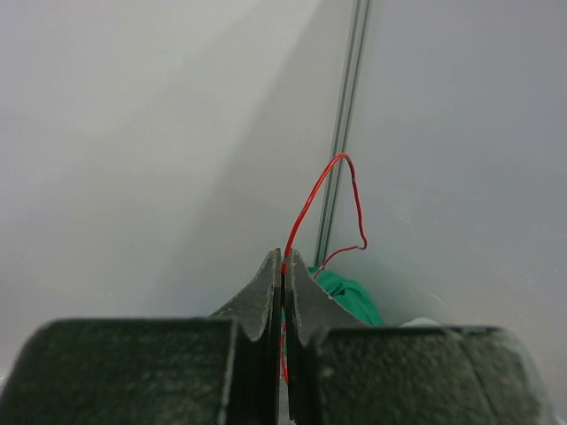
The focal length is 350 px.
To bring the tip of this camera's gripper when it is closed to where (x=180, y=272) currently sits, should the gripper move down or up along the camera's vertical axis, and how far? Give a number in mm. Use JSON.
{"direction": "down", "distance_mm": 113}

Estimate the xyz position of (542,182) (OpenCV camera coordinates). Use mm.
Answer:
(435, -53, 588)

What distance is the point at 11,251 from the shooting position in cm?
54.4

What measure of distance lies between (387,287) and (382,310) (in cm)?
8.0

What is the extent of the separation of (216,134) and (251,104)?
0.094 meters

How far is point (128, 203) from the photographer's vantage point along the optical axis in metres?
0.629

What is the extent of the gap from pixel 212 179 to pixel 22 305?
0.400 metres

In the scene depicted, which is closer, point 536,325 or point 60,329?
point 60,329

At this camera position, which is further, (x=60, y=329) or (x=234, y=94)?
(x=234, y=94)

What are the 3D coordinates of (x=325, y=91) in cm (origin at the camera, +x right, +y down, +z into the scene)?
(8.6, -28.6, 81.0)

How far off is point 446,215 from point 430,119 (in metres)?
0.204

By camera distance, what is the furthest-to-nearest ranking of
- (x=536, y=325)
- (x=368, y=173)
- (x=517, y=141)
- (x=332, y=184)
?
(x=332, y=184)
(x=368, y=173)
(x=536, y=325)
(x=517, y=141)

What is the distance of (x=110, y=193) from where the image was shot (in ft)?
1.972

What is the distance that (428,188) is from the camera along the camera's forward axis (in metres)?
0.756

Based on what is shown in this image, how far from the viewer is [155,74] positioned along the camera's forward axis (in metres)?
0.562

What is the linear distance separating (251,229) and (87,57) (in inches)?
19.44

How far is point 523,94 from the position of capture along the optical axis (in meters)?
0.579

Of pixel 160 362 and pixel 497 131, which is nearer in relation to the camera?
pixel 160 362

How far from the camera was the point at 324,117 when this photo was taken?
2.775ft

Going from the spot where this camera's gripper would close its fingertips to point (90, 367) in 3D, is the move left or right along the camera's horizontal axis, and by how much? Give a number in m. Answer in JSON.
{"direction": "left", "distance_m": 0.017}

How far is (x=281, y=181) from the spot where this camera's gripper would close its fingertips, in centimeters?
70.9

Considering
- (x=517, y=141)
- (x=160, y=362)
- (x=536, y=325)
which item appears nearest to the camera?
(x=160, y=362)

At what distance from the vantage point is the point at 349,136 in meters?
0.890

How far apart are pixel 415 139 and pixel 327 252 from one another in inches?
17.87

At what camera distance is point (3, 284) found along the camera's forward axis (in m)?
0.556

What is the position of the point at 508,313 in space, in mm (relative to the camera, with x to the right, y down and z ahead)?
(440, 200, 686)

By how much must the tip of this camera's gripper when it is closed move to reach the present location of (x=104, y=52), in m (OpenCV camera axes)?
(-0.269, -0.255, 0.355)
